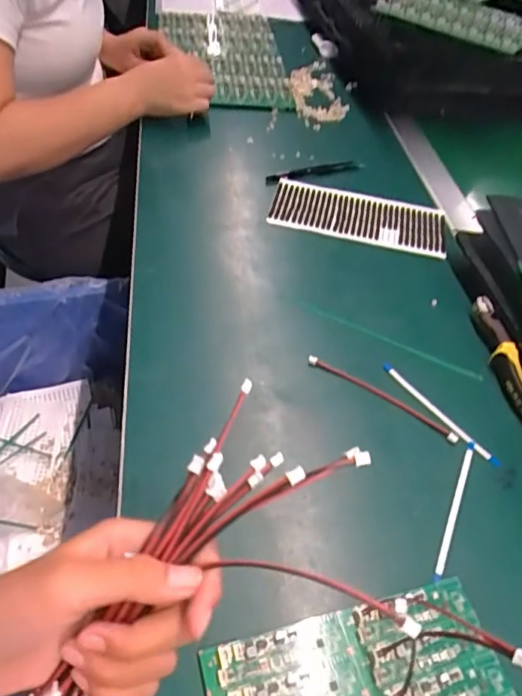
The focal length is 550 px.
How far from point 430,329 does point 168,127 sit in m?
0.40

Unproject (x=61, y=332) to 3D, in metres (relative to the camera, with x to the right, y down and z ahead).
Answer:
(-0.258, -0.020, 0.706)

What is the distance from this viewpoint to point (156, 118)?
26.66 inches

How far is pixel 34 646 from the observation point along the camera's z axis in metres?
0.22

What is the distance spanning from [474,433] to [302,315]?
0.18 m

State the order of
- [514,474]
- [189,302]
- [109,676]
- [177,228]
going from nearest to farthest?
[109,676] → [514,474] → [189,302] → [177,228]

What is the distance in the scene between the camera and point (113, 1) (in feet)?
5.40

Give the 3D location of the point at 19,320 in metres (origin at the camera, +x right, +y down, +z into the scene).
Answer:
(-0.297, -0.034, 0.674)

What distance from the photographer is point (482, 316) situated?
1.622 feet

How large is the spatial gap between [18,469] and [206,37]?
0.74m

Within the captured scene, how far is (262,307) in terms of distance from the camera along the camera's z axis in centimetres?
50.0

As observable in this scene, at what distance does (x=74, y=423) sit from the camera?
0.75m

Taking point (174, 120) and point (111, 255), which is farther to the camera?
point (111, 255)

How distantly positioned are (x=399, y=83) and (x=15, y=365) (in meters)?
0.66

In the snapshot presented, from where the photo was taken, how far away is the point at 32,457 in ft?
2.31

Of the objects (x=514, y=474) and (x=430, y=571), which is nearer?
(x=430, y=571)

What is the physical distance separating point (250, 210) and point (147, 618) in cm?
45.9

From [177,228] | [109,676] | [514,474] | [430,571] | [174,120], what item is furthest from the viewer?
[174,120]

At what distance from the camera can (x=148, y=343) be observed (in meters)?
0.46

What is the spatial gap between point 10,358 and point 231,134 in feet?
1.33

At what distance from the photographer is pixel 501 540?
37.5cm

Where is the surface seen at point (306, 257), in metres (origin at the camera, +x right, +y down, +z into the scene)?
(0.046, -0.091, 0.549)

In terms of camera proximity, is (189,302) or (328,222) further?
(328,222)
